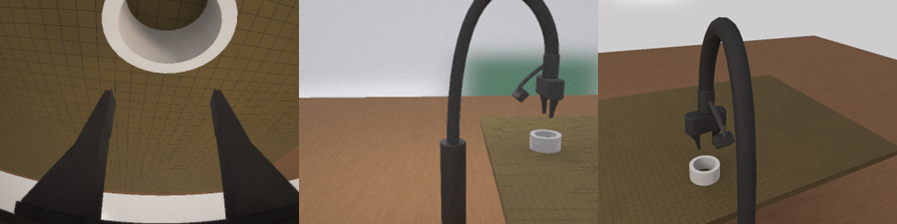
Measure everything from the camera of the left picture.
Prompt: Camera-to-surface at (258, 61) range, in centimeters?
Response: roughly 23.1 cm

Prompt: Camera-to-surface at (298, 3) range, in centimeters?
Response: roughly 16.0 cm

Prompt: Camera-to-surface at (9, 61) range, in centimeters?
Response: roughly 23.9 cm

Prompt: Camera-to-surface at (184, 90) range, in centimeters?
Response: roughly 27.8 cm

Prompt: Camera-to-surface at (6, 78) range, in centimeters?
Response: roughly 26.9 cm

Prompt: Camera-to-surface at (205, 37) range, in centimeters?
Response: roughly 16.6 cm

